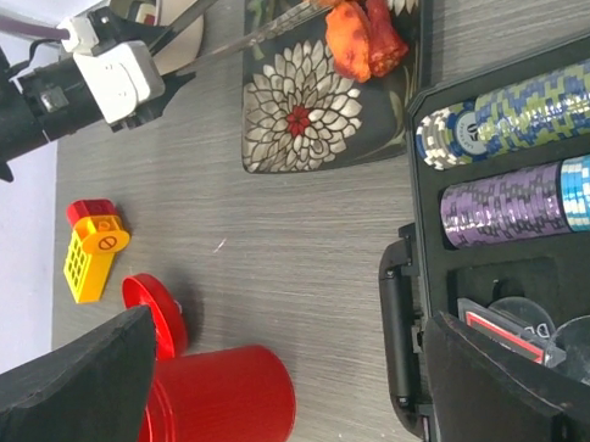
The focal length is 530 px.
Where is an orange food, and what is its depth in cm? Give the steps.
Position in the image: (361, 34)
Opposite edges: (345, 1), (350, 78)
Size in the image = √((350 − 345)² + (78 − 1)²) = 77 px
True size ≈ 6.2 cm
Distance from the camera = focal length × true size / size in the image = 530 × 6.2 / 77 = 42.7 cm
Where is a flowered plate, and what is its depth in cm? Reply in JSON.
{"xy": [300, 121], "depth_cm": 48.0}
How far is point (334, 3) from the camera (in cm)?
43.8
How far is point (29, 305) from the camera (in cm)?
89.7
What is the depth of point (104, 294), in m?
0.746
